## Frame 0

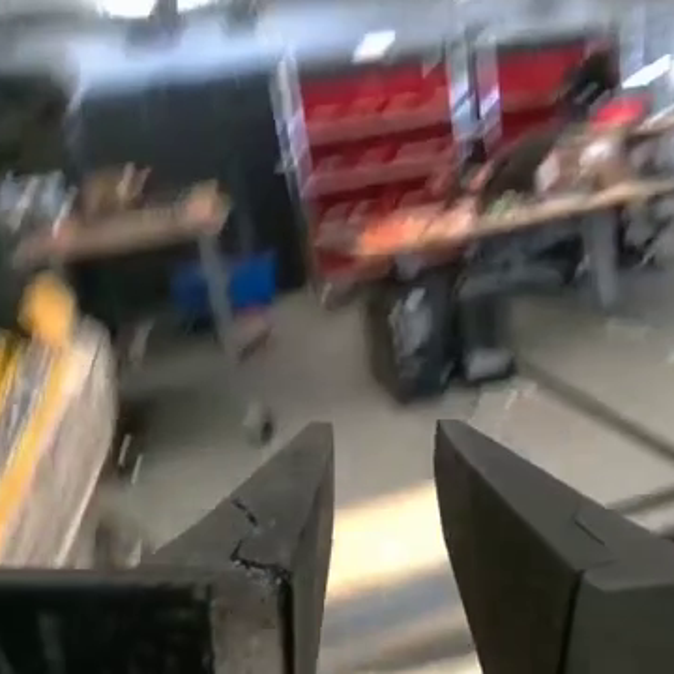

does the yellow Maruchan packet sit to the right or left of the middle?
Left
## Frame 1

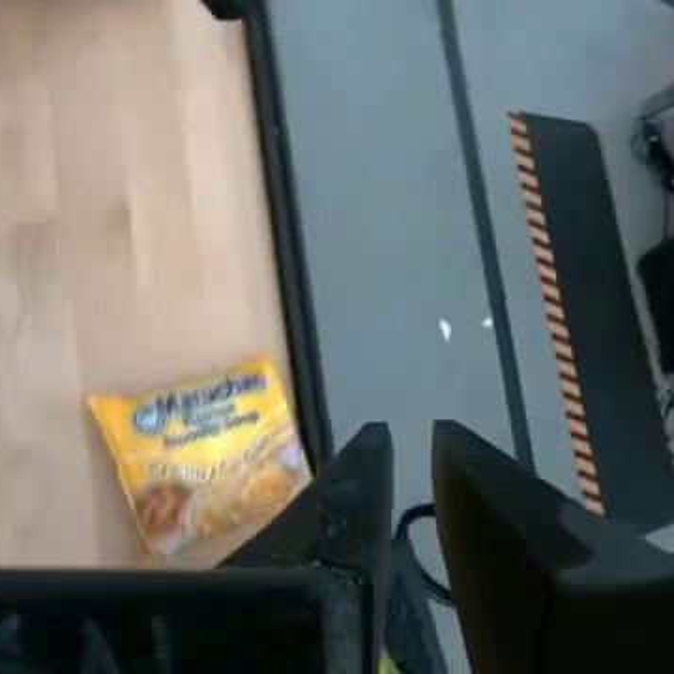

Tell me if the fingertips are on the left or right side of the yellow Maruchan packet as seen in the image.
Right
